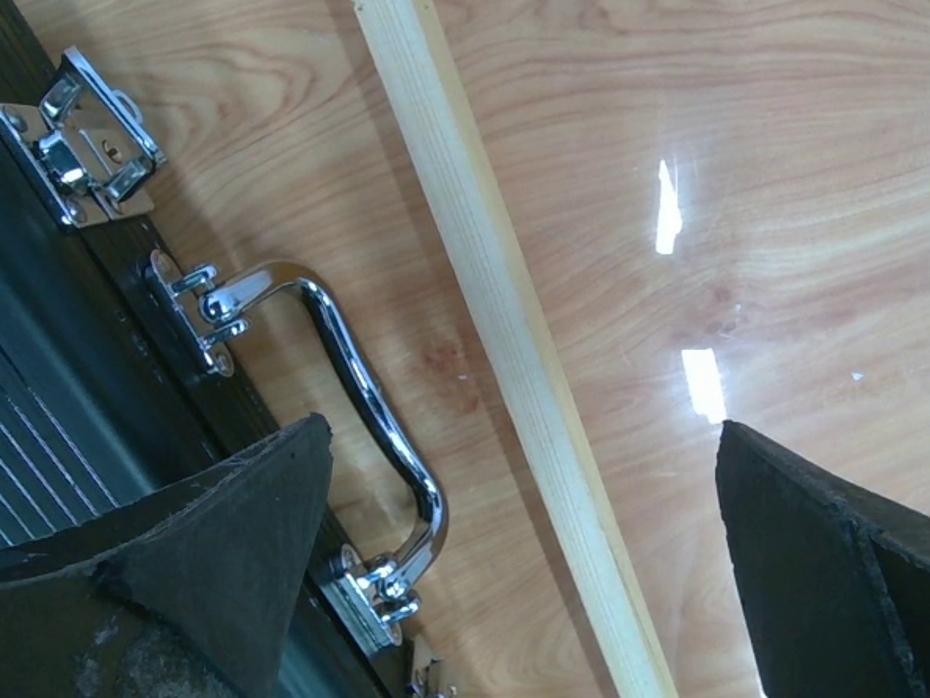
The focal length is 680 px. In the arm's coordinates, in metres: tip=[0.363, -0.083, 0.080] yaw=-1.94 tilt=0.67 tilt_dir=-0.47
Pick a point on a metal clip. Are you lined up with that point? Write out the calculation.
Metal clip: pixel (82, 145)
Spot straight below the gripper: (506, 377)
Offset right in the picture ≈ -0.096 m
Offset up in the picture ≈ 0.060 m
Picture right, in the arm's axes = (cos(yaw), sin(yaw)) = (cos(-1.94), sin(-1.94)) = (-0.361, -0.933)
Picture up, in the arm's axes = (-sin(yaw), cos(yaw)) = (0.933, -0.361)
Move = offset right × picture right + offset up × picture up = -0.096 × (-0.361, -0.933) + 0.060 × (0.933, -0.361) = (0.091, 0.068) m
Target = tip + move = (0.363, -0.083) + (0.091, 0.068) = (0.454, -0.015) m
Length of the move = √(0.091² + 0.068²) = 0.114 m
Lined up (within 0.02 m)? 0.114 ≥ 0.02, so no
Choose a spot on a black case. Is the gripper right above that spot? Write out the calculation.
Black case: pixel (32, 413)
Spot straight below the gripper: (506, 377)
Offset right in the picture ≈ -0.102 m
Offset up in the picture ≈ 0.006 m (measured in the arm's xy plane; from this camera angle, the point appears below the landing spot)
Picture right, in the arm's axes = (cos(yaw), sin(yaw)) = (cos(-1.94), sin(-1.94)) = (-0.361, -0.933)
Picture up, in the arm's axes = (-sin(yaw), cos(yaw)) = (0.933, -0.361)
Move = offset right × picture right + offset up × picture up = -0.102 × (-0.361, -0.933) + 0.006 × (0.933, -0.361) = (0.042, 0.093) m
Target = tip + move = (0.363, -0.083) + (0.042, 0.093) = (0.405, 0.010) m
Length of the move = √(0.042² + 0.093²) = 0.102 m
Lined up (within 0.02 m)? 0.102 ≥ 0.02, so no
